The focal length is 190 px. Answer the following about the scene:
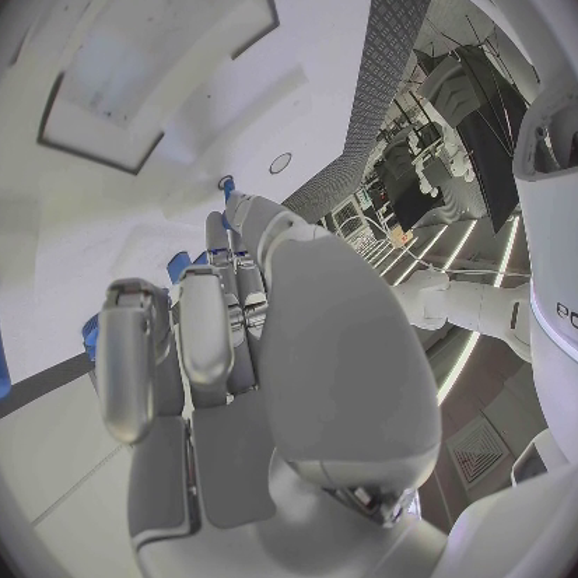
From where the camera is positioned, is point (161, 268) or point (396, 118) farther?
point (396, 118)

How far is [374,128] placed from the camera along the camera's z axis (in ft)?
0.68

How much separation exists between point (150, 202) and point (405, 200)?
8.847ft

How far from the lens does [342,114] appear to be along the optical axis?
0.14 metres

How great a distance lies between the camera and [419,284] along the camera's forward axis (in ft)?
1.25

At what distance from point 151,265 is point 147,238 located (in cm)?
3.6

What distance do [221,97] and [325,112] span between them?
92 mm

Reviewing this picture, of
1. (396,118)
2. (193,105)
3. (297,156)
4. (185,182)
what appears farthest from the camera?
(396,118)

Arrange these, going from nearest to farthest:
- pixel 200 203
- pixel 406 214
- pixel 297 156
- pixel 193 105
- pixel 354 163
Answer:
pixel 193 105
pixel 200 203
pixel 297 156
pixel 354 163
pixel 406 214

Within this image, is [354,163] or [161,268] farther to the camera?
[354,163]

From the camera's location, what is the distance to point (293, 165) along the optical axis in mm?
164

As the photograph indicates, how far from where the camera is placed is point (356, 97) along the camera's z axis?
12.7 centimetres

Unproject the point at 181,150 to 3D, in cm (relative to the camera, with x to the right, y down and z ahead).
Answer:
(-5.6, -5.7, 7.7)

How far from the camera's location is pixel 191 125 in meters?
0.07

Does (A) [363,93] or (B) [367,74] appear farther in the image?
(A) [363,93]

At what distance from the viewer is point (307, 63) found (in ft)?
0.23

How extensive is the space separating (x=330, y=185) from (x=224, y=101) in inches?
11.81

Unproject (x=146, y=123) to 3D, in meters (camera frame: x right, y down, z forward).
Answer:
(-0.047, -0.043, 0.041)

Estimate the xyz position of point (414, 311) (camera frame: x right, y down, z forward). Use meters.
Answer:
(0.286, 0.045, 0.372)

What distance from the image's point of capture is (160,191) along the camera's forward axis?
0.292ft

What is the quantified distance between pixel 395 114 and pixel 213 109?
245.0cm

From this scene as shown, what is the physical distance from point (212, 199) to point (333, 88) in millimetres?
112

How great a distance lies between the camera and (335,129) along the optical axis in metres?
0.15
